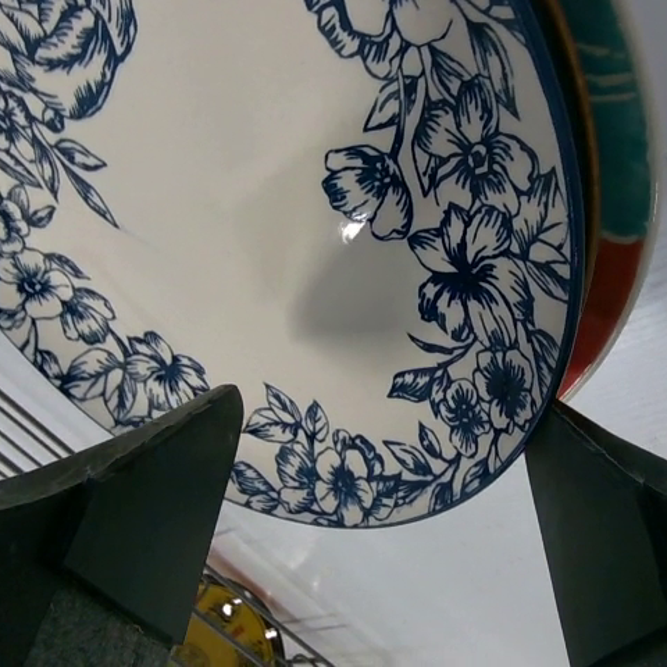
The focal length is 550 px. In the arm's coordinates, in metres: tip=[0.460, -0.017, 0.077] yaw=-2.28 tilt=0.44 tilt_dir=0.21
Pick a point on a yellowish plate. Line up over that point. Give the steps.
Yellowish plate: pixel (214, 639)
Going straight down, the gripper lands at: (399, 365)
Gap right in the picture: about -0.139 m
Gap up in the picture: about -0.287 m
Picture right, in the arm's axes = (cos(yaw), sin(yaw)) = (cos(-2.28), sin(-2.28)) = (-0.651, -0.759)
Picture up, in the arm's axes = (-sin(yaw), cos(yaw)) = (0.759, -0.651)
Move = gap right * picture right + gap up * picture up = -0.139 * (-0.651, -0.759) + (-0.287) * (0.759, -0.651) = (-0.127, 0.292) m
Target = tip + move = (0.460, -0.017) + (-0.127, 0.292) = (0.333, 0.275) m
Distance to move = sqrt((-0.127)^2 + 0.292^2) = 0.318 m
Lined up to begin with (within 0.02 m)? 0.318 >= 0.02, so no
